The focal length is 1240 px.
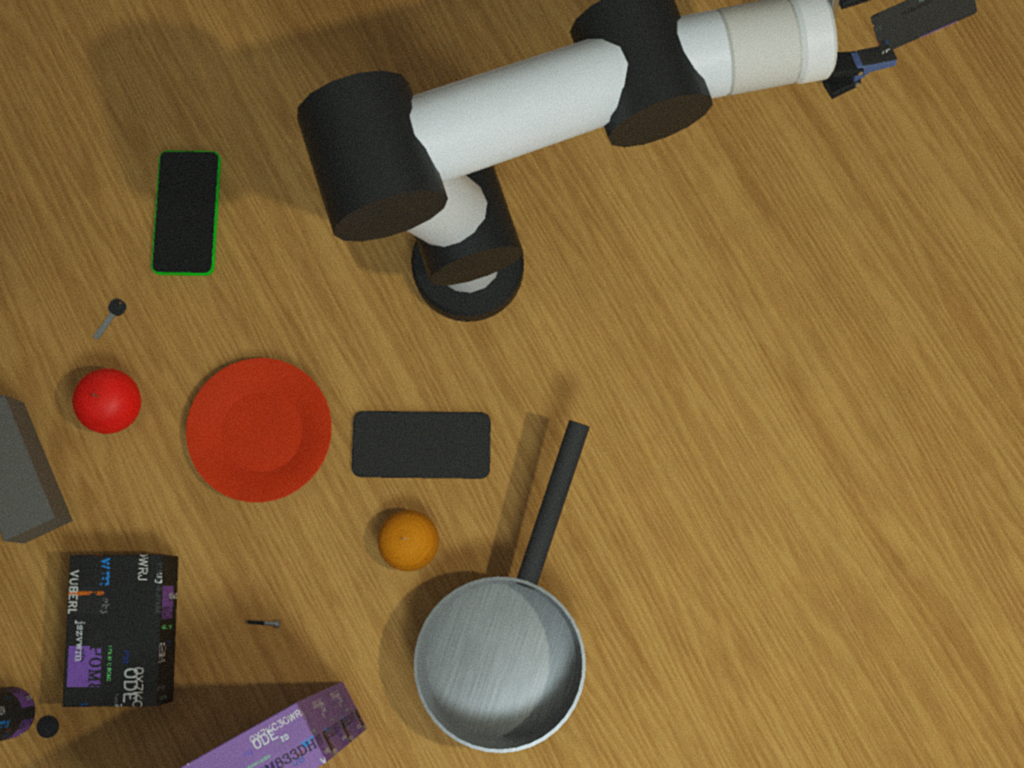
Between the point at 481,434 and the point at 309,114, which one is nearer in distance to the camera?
the point at 309,114

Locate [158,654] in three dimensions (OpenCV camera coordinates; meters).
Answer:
(-0.360, 0.276, 1.259)

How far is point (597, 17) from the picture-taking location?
3.390 feet

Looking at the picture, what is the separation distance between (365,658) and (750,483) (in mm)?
455

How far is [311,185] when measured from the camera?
140.7 centimetres

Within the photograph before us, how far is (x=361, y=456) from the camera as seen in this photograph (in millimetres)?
1345

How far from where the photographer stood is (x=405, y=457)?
134.5 centimetres

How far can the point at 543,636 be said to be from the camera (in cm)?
131.5

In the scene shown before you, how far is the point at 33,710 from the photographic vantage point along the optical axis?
1300 millimetres

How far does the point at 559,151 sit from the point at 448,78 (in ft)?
0.51

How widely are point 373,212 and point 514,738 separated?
1.975 ft

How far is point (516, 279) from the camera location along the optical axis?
1.35 meters

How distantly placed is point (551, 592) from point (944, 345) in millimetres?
514

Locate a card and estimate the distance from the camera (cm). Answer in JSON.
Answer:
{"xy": [917, 20], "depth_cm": 107.4}

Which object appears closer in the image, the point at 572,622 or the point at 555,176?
the point at 572,622

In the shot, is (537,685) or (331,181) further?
(537,685)

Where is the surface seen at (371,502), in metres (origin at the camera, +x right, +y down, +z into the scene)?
(-0.153, 0.129, 1.345)

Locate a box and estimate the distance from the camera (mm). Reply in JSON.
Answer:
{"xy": [120, 630], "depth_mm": 1263}

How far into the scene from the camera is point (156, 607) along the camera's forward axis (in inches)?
49.87
